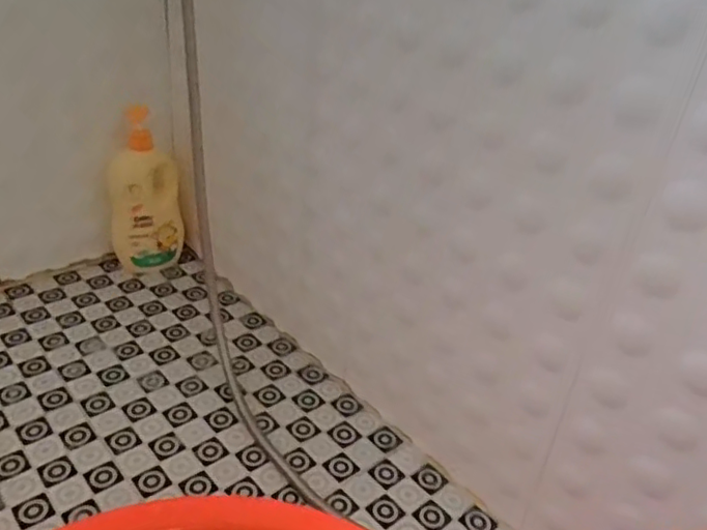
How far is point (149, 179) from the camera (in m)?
1.011
